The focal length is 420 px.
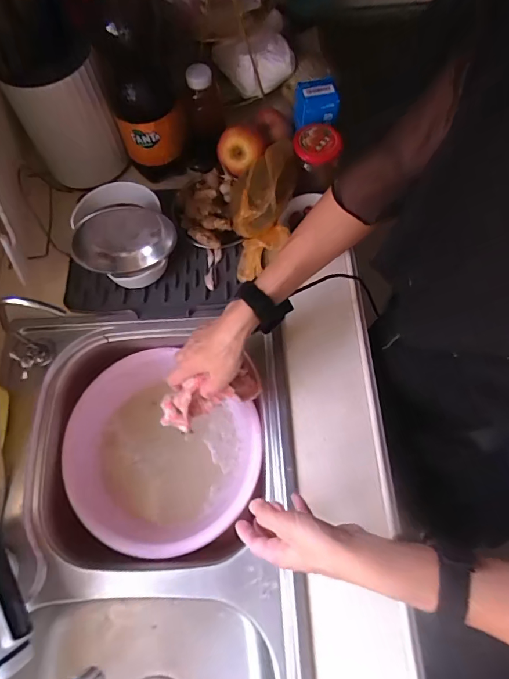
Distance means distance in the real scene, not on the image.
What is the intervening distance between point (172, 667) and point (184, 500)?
0.23 meters

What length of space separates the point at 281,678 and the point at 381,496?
235 millimetres

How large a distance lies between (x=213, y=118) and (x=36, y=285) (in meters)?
0.40

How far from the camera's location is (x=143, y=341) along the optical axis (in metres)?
0.66

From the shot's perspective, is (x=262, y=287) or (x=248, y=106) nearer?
(x=262, y=287)

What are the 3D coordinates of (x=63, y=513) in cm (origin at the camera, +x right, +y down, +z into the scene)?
(-26.8, 24.1, 58.6)

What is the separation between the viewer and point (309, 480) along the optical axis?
57.9cm

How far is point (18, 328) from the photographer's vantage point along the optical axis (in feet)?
2.02

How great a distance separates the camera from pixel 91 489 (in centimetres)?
71.8

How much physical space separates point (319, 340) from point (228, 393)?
7.33 inches

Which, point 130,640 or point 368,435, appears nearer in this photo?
point 368,435

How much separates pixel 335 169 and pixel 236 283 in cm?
24.0

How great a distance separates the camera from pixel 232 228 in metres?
0.64

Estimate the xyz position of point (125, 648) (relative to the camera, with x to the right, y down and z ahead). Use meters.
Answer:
(-0.194, 0.457, 0.645)

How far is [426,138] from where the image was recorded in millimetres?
340

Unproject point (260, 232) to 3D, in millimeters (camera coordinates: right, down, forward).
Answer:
(7, -159, 607)

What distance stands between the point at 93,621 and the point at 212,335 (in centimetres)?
51.2

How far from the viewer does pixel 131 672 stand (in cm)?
63.8

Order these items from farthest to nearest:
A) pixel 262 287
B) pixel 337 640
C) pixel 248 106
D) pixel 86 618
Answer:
pixel 248 106 > pixel 86 618 > pixel 337 640 > pixel 262 287

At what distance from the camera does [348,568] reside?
0.36 meters

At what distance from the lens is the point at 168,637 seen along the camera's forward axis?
0.67 m

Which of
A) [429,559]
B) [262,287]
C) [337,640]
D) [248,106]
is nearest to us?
[429,559]
